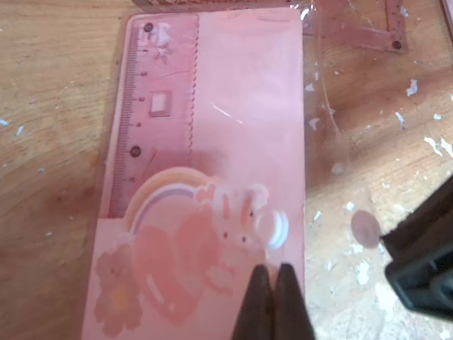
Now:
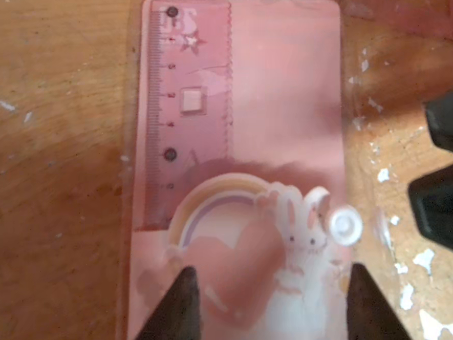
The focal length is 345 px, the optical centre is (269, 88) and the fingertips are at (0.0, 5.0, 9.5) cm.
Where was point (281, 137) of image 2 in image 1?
[241, 134]
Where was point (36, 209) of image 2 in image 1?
[28, 211]
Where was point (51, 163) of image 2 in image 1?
[41, 170]
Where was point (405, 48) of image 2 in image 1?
[351, 59]
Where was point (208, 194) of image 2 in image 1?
[157, 186]
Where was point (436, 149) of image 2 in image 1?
[382, 144]
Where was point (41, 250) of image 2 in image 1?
[33, 247]
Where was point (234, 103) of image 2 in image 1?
[196, 105]
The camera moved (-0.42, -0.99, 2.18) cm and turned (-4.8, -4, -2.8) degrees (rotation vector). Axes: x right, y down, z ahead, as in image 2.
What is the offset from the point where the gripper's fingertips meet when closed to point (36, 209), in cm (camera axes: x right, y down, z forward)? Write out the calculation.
Same point in image 1: (28, 211)
Lens distortion: small
With the camera's turn undone = (28, 211) rotated by (4.8, 4, 2.8) degrees = (63, 164)
Shift in y = 164 - 209 = -45 px
Pixels from centre = 164 - 88 = 76 px
Depth = (focal length * move down - pixels from centre * move ahead) / shift = (345 * (-0.99) - 76 * 2.18) / (-45) = (-341.55 - 165.68) / (-45) = -507.23 / (-45) = 11.3 cm
Right of the camera ≈ -7.7 cm
Down from the camera ≈ 3.7 cm
From the fingertips = (right, down, depth) - fingertips = (-7.7, 3.7, 11.3) - (0.0, 5.0, 9.5) = (-7.7, -1.3, 1.8) cm
Between the fingers? no
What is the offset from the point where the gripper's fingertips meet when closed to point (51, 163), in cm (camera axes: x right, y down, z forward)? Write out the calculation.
Same point in image 1: (41, 170)
Lens distortion: small
With the camera's turn undone = (41, 170) rotated by (4.8, 4, 2.8) degrees = (74, 127)
Shift in y = 127 - 163 = -36 px
Pixels from centre = 127 - 88 = 39 px
Depth = (focal length * move down - pixels from centre * move ahead) / shift = (345 * (-0.99) - 39 * 2.18) / (-36) = (-341.55 - 85.02) / (-36) = -426.57 / (-36) = 11.8 cm
Right of the camera ≈ -7.5 cm
Down from the camera ≈ 2.4 cm
From the fingertips = (right, down, depth) - fingertips = (-7.5, 2.4, 11.8) - (0.0, 5.0, 9.5) = (-7.5, -2.6, 2.3) cm
Between the fingers? no
